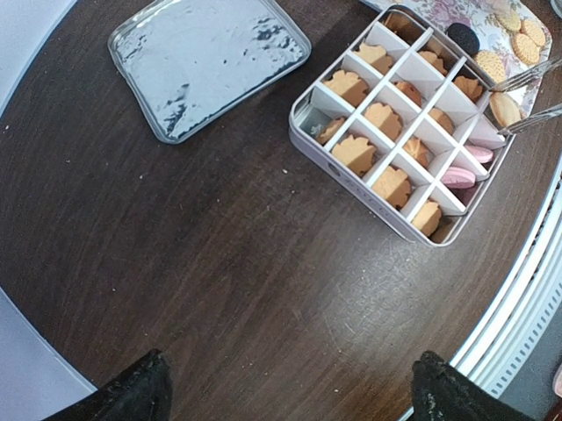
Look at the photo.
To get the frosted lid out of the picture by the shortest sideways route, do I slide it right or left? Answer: Left.
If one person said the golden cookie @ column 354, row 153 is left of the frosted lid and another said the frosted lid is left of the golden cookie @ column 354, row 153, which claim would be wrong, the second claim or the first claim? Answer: The first claim.
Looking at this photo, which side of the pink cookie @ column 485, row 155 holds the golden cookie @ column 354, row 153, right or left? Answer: Left.
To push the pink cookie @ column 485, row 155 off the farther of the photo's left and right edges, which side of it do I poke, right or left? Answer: Right.
